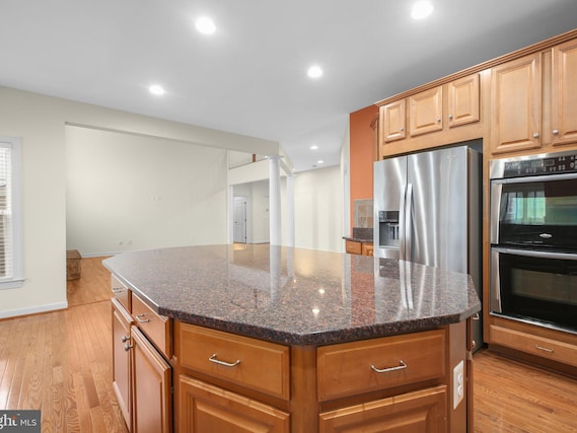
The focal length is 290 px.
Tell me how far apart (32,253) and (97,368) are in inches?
79.5

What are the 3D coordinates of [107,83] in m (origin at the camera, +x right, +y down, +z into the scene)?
(-1.94, -1.43, 3.14)

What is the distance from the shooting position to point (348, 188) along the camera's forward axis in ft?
14.6

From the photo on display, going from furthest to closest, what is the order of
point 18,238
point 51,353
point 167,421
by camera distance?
1. point 18,238
2. point 51,353
3. point 167,421

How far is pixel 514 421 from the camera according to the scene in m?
1.52

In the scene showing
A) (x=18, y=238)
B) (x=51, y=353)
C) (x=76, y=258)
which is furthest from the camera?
(x=76, y=258)

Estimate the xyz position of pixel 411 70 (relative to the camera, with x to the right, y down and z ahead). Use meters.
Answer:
(1.22, -1.45, 2.83)

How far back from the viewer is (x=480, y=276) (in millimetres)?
2259

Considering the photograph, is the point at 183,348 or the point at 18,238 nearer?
the point at 183,348

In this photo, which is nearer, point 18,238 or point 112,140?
point 18,238

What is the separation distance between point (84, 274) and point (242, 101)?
4.86 meters

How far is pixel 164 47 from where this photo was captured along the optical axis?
248 centimetres

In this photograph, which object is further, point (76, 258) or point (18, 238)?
point (76, 258)

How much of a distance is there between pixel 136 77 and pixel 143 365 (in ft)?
9.62

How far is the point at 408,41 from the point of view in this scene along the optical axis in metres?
2.34

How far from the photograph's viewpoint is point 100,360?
2349 millimetres

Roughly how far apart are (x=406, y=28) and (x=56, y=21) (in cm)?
260

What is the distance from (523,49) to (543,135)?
0.63 meters

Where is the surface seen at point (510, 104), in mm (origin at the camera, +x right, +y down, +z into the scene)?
(1609, -808, 2048)

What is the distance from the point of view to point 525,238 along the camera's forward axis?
198 centimetres

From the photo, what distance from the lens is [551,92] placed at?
187 centimetres

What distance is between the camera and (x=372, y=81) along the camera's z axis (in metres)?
3.07

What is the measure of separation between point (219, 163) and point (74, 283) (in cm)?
570
